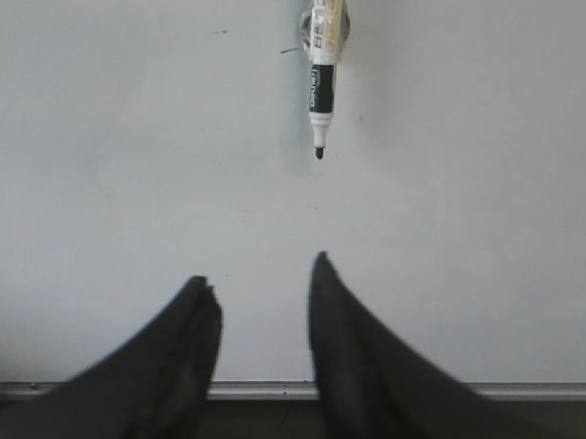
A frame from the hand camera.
<question>I need to know whether the whiteboard @ [127, 143] is less than 110 millimetres from the hand's fingertips. Write 1 for yes and 0 for no.</question>
<answer>0</answer>
